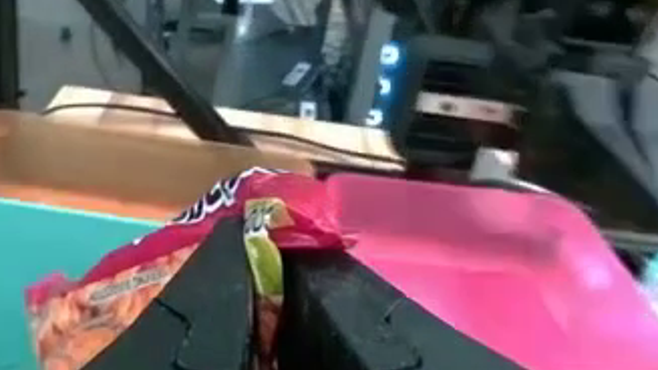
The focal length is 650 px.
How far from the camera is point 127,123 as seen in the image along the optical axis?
57.7 centimetres

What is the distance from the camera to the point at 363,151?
629 millimetres

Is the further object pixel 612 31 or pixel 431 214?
pixel 431 214

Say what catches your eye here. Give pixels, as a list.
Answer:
- packet (113,310)

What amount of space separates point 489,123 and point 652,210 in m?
0.083

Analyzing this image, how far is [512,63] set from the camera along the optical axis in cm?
34.0

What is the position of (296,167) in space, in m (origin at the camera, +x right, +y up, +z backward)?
(-0.026, 0.013, -0.502)

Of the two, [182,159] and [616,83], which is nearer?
[616,83]

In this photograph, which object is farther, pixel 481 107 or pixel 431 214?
pixel 431 214

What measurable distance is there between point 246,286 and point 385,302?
0.017m

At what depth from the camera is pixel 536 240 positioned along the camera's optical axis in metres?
0.534

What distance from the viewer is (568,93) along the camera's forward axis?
0.312 meters

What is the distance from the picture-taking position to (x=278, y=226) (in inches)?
3.85

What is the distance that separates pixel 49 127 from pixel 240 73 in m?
2.024

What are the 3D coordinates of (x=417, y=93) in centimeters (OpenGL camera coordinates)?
(4.1, 4.4, -32.5)

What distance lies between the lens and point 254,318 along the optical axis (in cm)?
8.3

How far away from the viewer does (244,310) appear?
0.075 metres
